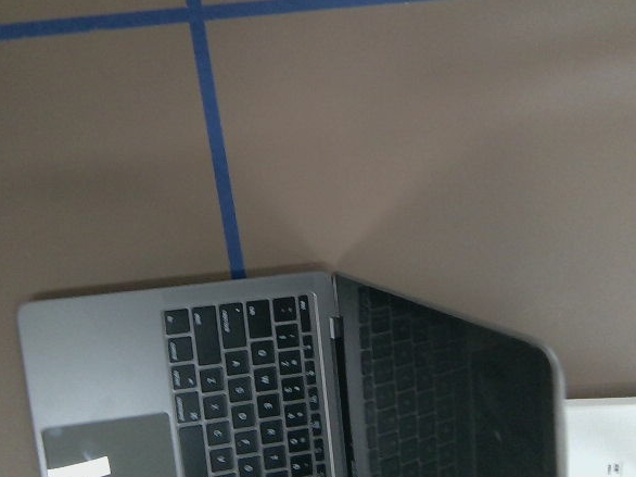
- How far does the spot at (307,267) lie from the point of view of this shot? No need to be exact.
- 37 cm
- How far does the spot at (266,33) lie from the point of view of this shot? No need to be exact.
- 35 cm
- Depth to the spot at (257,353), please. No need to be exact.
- 35 cm
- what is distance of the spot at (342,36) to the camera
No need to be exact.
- 36 cm
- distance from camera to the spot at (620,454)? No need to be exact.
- 41 cm
